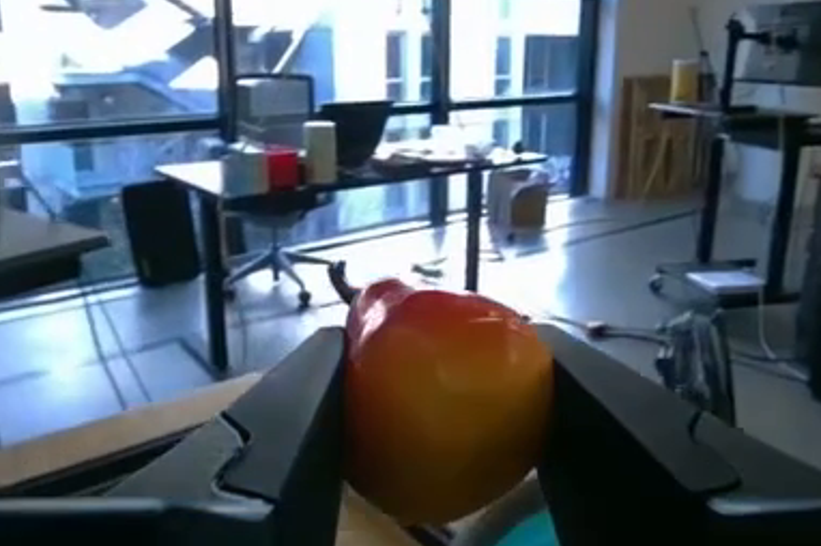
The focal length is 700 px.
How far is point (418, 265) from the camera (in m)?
4.10
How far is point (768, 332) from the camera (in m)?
3.20
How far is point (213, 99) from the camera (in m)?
4.02
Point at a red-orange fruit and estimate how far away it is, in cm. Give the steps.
Location: (448, 392)
Endpoints: (448, 291), (448, 521)
Apparent span = 521 - 291 = 230 px
True span ≈ 2.9 cm
Depth = focal length * true span / apparent span = 700 * 2.9 / 230 = 8.8 cm
